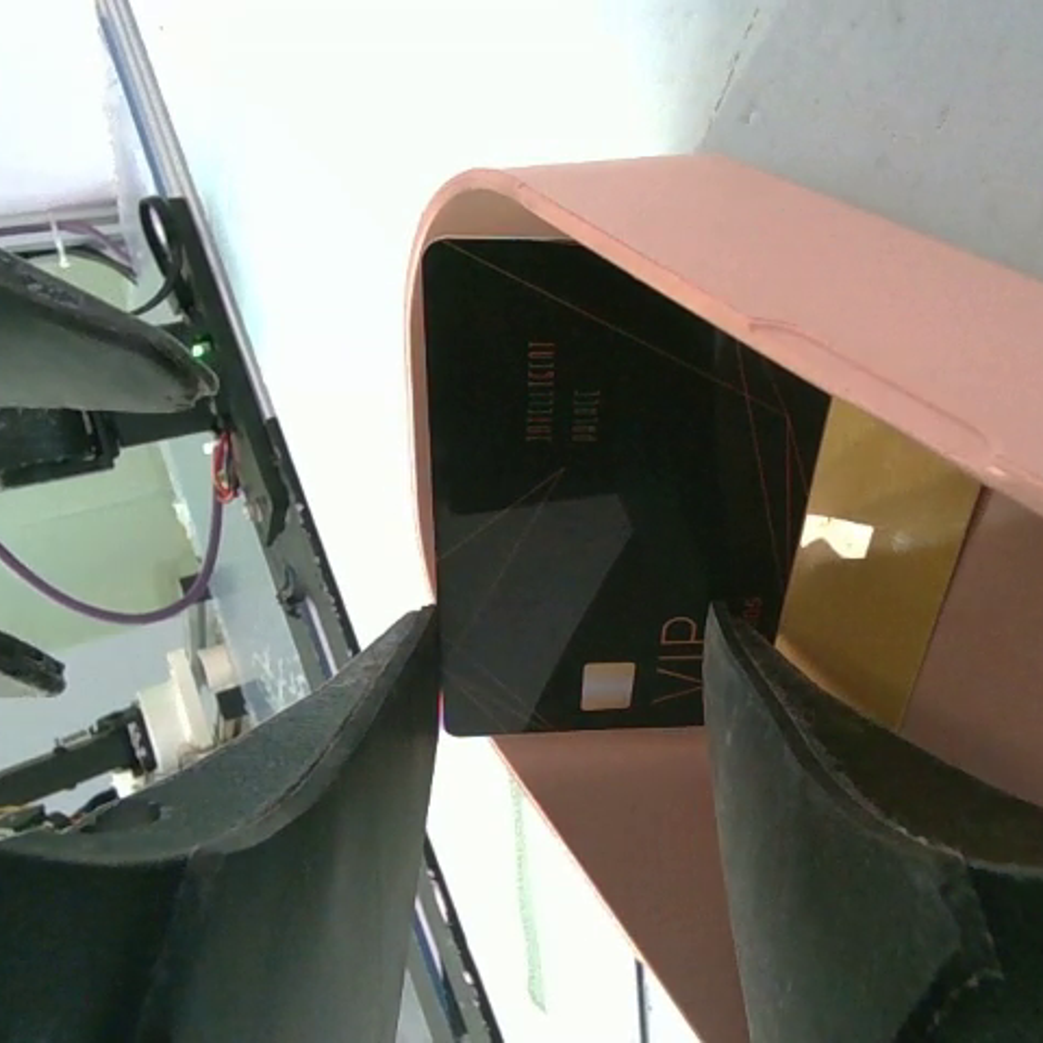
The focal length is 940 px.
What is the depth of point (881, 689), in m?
0.14
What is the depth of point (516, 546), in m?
0.14
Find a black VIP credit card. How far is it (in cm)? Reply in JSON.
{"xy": [624, 433], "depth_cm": 13.4}
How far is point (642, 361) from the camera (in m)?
0.13
